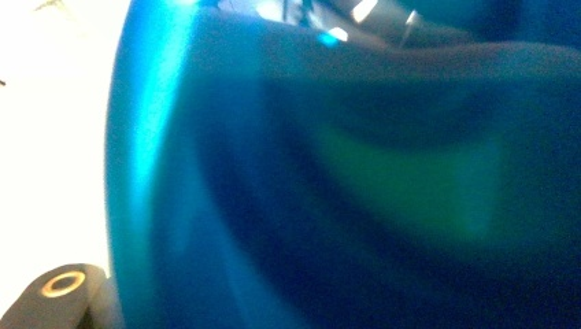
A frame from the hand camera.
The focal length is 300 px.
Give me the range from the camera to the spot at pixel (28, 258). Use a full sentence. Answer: The spot at pixel (28, 258) appears at a camera distance of 0.20 meters.
